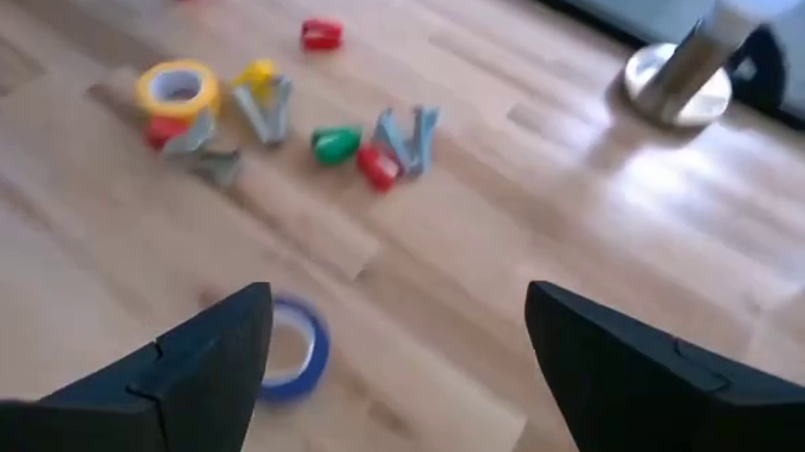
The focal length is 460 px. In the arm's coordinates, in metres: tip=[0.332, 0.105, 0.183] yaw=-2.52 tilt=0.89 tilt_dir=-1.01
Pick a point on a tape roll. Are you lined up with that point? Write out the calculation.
Tape roll: pixel (179, 86)
Going straight down, the gripper lands at: (355, 411)
Error right in the picture ~ -0.156 m
Error up in the picture ~ 0.252 m
Picture right, in the arm's axes = (cos(yaw), sin(yaw)) = (cos(-2.52), sin(-2.52)) = (-0.813, -0.582)
Picture up, in the arm's axes = (-sin(yaw), cos(yaw)) = (0.582, -0.813)
Move = error right * picture right + error up * picture up = -0.156 * (-0.813, -0.582) + 0.252 * (0.582, -0.813) = (0.273, -0.114) m
Target = tip + move = (0.332, 0.105) + (0.273, -0.114) = (0.605, -0.009) m
Length of the move = sqrt(0.273**2 + (-0.114)**2) = 0.296 m
Lined up (within 0.02 m)? 0.296 >= 0.02, so no
